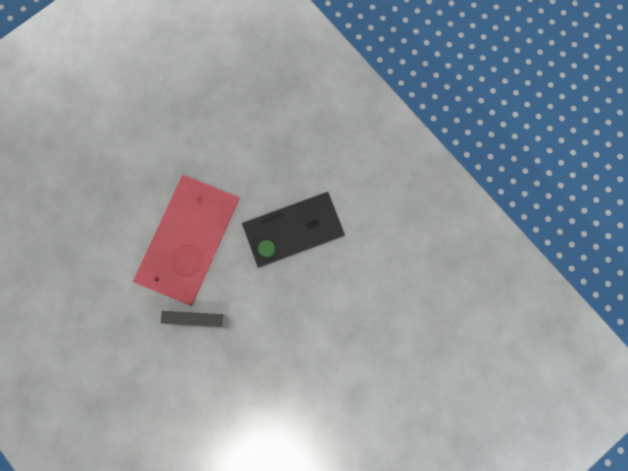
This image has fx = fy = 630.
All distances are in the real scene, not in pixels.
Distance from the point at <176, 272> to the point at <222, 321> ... 4.2 inches
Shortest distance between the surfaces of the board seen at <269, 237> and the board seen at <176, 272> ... 0.7 inches
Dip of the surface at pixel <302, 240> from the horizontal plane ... 0°
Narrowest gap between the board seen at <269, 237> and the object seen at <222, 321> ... 3.0 inches
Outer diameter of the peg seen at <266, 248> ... 0.9 inches
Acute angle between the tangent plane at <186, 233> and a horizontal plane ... 0°
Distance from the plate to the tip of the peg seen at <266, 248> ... 0.5 inches
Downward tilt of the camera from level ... 79°
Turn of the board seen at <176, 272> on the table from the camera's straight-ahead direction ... 22°
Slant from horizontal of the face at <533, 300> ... 0°
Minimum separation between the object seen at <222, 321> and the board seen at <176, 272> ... 0.4 inches
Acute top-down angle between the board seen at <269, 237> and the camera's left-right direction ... 21°
